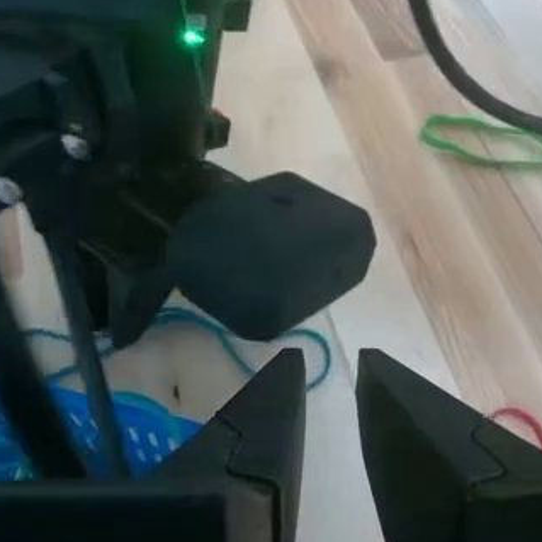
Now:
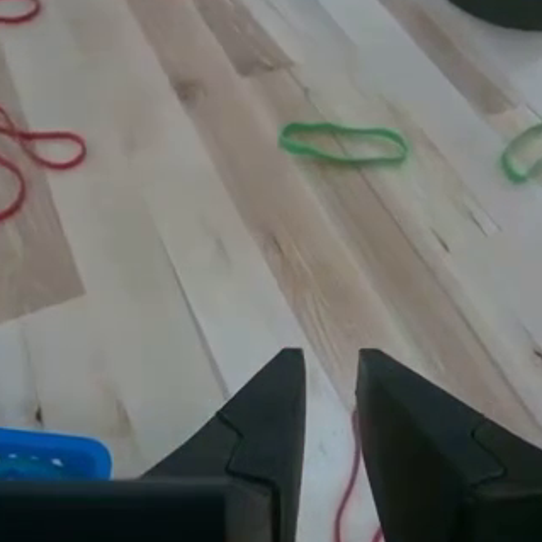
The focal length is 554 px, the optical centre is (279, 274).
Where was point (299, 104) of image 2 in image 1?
[443, 95]
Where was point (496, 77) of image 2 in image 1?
out of view
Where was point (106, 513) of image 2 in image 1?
on the gripper
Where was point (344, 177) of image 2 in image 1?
[485, 179]
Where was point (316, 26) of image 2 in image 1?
[465, 8]
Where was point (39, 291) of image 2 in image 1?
hidden
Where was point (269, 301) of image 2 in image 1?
[403, 304]
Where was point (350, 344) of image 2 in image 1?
[483, 357]
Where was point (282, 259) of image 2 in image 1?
[418, 260]
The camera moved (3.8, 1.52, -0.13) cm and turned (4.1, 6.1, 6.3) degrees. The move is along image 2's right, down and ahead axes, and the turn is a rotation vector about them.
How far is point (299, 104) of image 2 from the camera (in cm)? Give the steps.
Same point in image 1: (443, 95)
Lens distortion: small
Corrected for the turn = (443, 95) rotated by (-4.1, -6.1, -6.3) degrees = (361, 129)
Shift in x = 361 - 299 = 62 px
Pixels from centre = 361 - 279 = 82 px
Depth = (focal length × move right - pixels from centre × move ahead) / shift = (554 × 3.8 - 82 × (-0.13)) / 62 = (2105.2 - (-10.66)) / 62 = 2115.86 / 62 = 34.1 cm
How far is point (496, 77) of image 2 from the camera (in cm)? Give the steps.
Same point in image 1: out of view, so can't triangulate
Depth ≈ 37.7 cm
